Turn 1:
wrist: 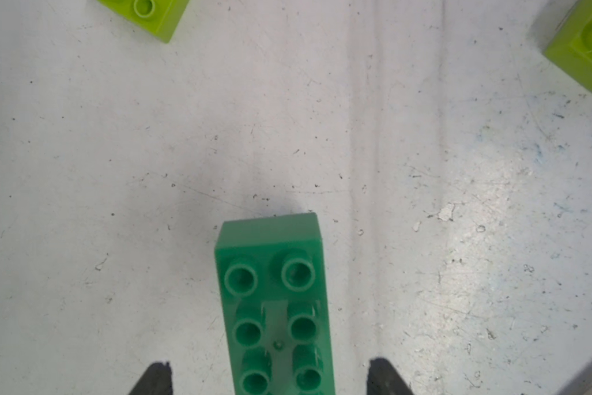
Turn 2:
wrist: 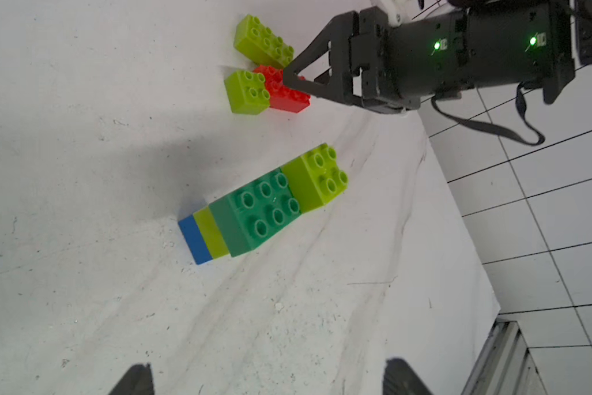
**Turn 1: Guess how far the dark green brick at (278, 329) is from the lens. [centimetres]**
12.0 centimetres.

